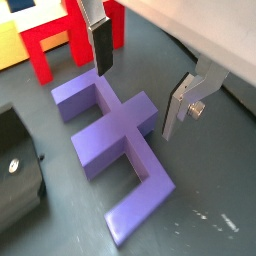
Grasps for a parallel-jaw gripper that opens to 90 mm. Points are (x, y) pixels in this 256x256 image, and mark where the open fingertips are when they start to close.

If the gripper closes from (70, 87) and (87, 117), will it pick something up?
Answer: Yes

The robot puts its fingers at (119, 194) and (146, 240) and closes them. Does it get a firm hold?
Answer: Yes

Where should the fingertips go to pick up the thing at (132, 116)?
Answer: [[93, 116], [123, 179]]

